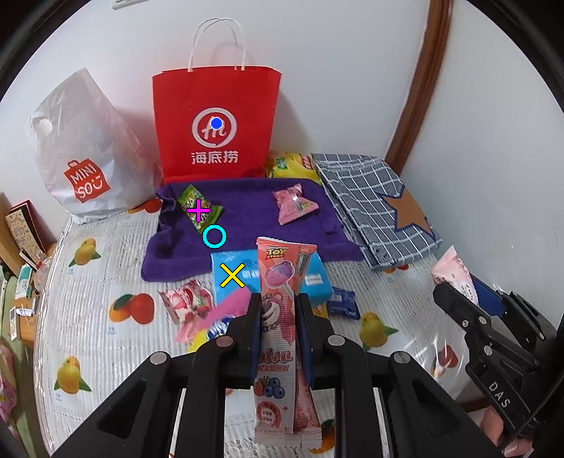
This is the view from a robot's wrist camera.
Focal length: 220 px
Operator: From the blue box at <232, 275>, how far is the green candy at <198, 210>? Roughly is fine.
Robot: about 16 centimeters
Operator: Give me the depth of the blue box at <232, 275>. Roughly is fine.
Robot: about 27 centimeters
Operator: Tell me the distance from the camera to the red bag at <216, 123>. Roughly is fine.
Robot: about 35 centimeters
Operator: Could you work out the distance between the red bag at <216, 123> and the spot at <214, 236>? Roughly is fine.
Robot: about 21 centimeters
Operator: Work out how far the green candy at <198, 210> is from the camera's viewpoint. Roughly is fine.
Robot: about 37 centimeters
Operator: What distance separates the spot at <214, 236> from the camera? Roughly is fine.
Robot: about 38 centimeters
